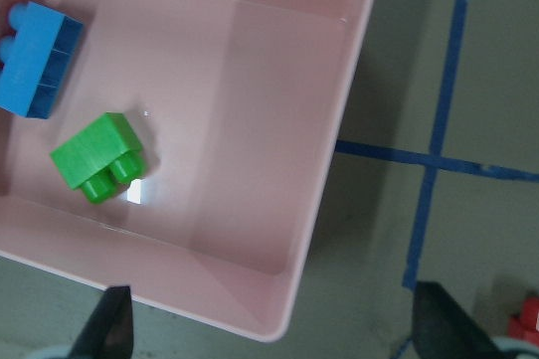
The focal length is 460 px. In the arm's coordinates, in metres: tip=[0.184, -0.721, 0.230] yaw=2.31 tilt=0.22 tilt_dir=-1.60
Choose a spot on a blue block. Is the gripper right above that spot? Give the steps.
Blue block: pixel (36, 57)
Where the gripper would land: (295, 215)
Offset right in the image ≈ -0.209 m
Offset up in the image ≈ 0.133 m
Image right, in the arm's axes = (cos(yaw), sin(yaw)) = (cos(2.31), sin(2.31)) = (-0.674, 0.739)
Image up, in the arm's axes = (-sin(yaw), cos(yaw)) = (-0.739, -0.674)
Move = offset right × image right + offset up × image up = -0.209 × (-0.674, 0.739) + 0.133 × (-0.739, -0.674) = (0.043, -0.244) m
New position = tip + move = (0.184, -0.721) + (0.043, -0.244) = (0.227, -0.965) m
Distance to move = √(0.043² + (-0.244)²) = 0.248 m
Lined up (within 0.02 m)? 0.248 ≥ 0.02, so no
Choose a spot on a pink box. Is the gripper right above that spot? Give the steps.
Pink box: pixel (221, 43)
Where the gripper would land: (295, 215)
Offset right in the image ≈ -0.058 m
Offset up in the image ≈ 0.144 m
Image right, in the arm's axes = (cos(yaw), sin(yaw)) = (cos(2.31), sin(2.31)) = (-0.674, 0.739)
Image up, in the arm's axes = (-sin(yaw), cos(yaw)) = (-0.739, -0.674)
Move = offset right × image right + offset up × image up = -0.058 × (-0.674, 0.739) + 0.144 × (-0.739, -0.674) = (-0.067, -0.140) m
New position = tip + move = (0.184, -0.721) + (-0.067, -0.140) = (0.117, -0.861) m
Distance to move = √((-0.067)² + (-0.140)²) = 0.155 m
Lined up (within 0.02 m)? 0.155 ≥ 0.02, so no
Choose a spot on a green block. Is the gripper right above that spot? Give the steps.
Green block: pixel (99, 157)
Where the gripper would land: (295, 215)
Offset right in the image ≈ -0.154 m
Offset up in the image ≈ 0.050 m
Image right, in the arm's axes = (cos(yaw), sin(yaw)) = (cos(2.31), sin(2.31)) = (-0.674, 0.739)
Image up, in the arm's axes = (-sin(yaw), cos(yaw)) = (-0.739, -0.674)
Move = offset right × image right + offset up × image up = -0.154 × (-0.674, 0.739) + 0.050 × (-0.739, -0.674) = (0.067, -0.148) m
New position = tip + move = (0.184, -0.721) + (0.067, -0.148) = (0.251, -0.869) m
Distance to move = √(0.067² + (-0.148)²) = 0.162 m
Lined up (within 0.02 m)? 0.162 ≥ 0.02, so no
